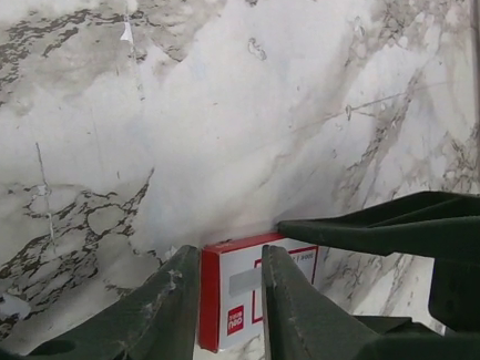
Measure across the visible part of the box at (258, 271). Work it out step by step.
True size ≈ 4.1 cm
Endpoints: (256, 334), (260, 235)
Size in pixels = √((260 − 256)² + (334 − 235)²) = 99 px
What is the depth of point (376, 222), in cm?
21.5
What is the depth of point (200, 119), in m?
0.175
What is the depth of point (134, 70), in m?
0.151
